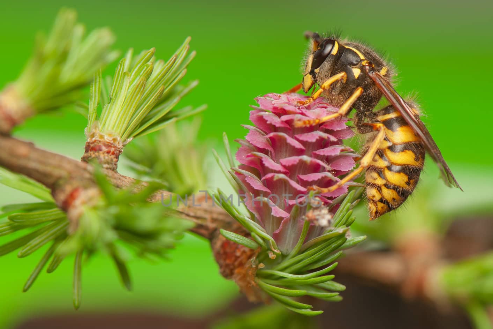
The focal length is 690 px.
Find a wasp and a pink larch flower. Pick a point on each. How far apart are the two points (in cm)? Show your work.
Wasp: at (389, 122), depth ≈ 5.7 cm
Pink larch flower: at (291, 164), depth ≈ 4.7 cm
Difference in the image plane ≈ 1.0 cm
Depth difference = 5.7 - 4.7 = 1.0 cm
Total distance = √(difference in the image plane² + depth difference²) = √(1.0² + 1.0²) = 1.4 cm
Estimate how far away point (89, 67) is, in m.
0.05
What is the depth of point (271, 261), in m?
0.05
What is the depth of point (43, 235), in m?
0.05
